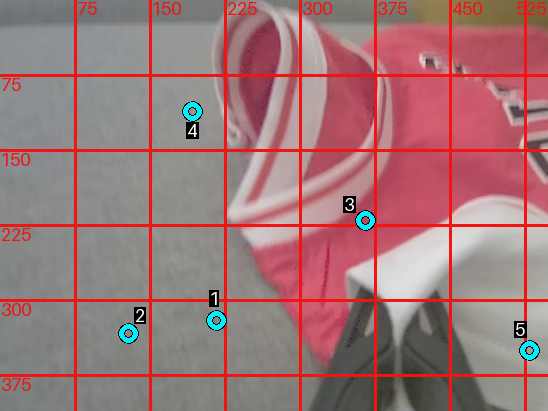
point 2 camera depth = 6.1 inches.
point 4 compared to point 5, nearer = Point 5.
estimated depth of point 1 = 6.2 inches.
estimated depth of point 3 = 7.2 inches.
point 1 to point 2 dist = 1.0 inches.
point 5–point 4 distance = 7.8 inches.
